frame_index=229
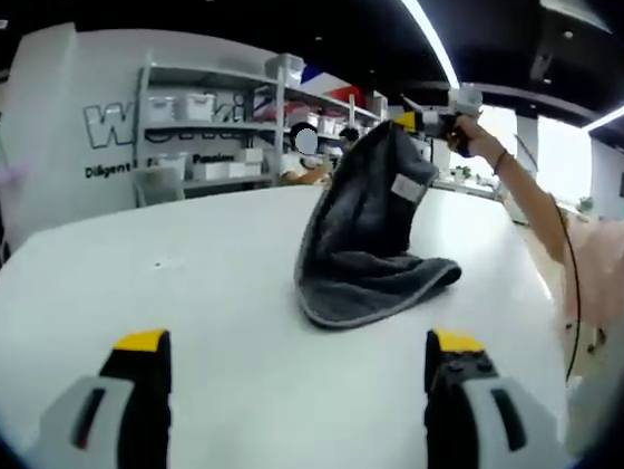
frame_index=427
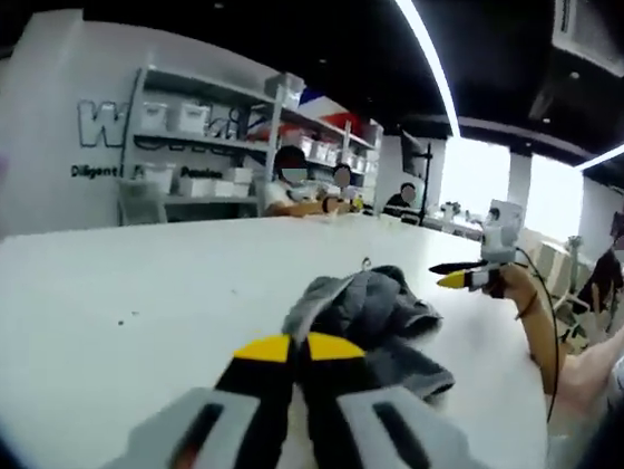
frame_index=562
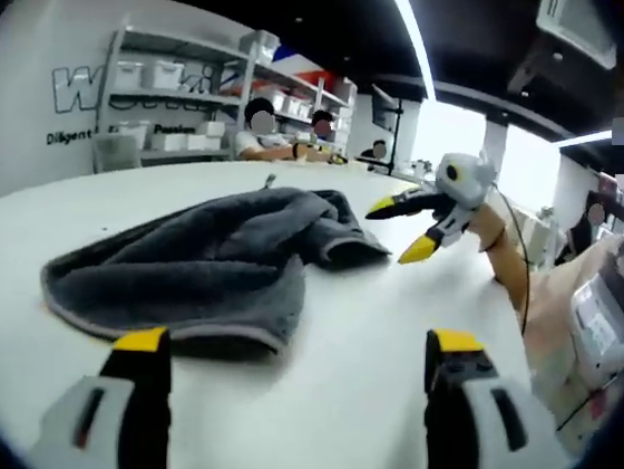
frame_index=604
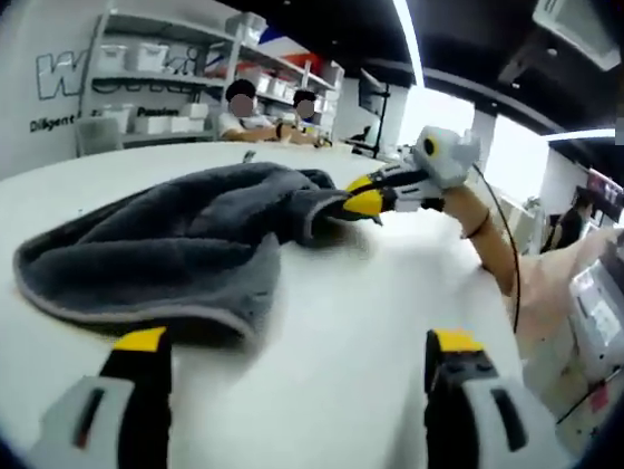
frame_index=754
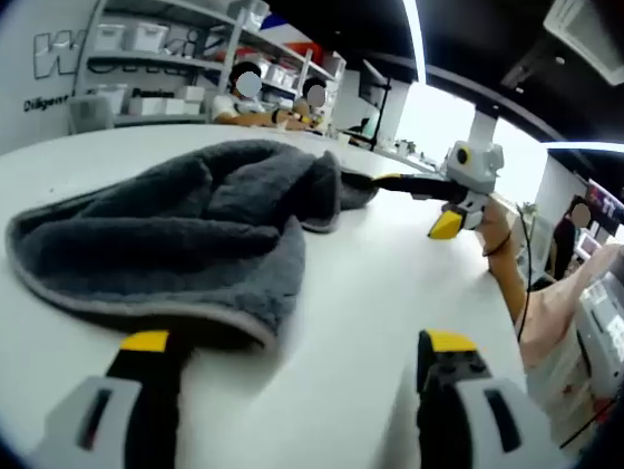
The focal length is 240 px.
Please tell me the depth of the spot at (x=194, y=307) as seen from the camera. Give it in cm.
10 centimeters
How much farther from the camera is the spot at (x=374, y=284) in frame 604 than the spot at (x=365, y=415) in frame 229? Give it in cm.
11 centimeters
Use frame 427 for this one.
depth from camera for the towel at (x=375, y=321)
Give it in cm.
30 centimeters
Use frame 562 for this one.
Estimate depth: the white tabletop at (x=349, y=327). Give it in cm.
21 centimeters
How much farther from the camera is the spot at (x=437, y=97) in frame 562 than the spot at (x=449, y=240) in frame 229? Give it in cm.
410 centimeters
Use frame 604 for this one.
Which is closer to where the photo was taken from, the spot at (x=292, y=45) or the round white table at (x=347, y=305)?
the round white table at (x=347, y=305)
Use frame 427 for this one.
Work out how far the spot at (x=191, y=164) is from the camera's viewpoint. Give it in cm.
229 centimeters
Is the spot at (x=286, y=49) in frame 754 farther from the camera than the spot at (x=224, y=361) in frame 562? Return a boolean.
true
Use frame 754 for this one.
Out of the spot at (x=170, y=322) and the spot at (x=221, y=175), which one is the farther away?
the spot at (x=221, y=175)
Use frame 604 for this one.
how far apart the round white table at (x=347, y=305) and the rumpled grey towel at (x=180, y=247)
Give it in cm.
16 centimeters
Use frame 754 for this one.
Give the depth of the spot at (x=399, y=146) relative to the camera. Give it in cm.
314 centimeters
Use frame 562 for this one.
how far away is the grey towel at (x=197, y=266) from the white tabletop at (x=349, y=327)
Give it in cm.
16 centimeters
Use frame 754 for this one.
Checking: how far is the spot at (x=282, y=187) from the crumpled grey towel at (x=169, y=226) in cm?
12 centimeters
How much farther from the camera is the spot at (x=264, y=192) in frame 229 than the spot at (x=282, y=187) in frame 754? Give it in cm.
88 centimeters
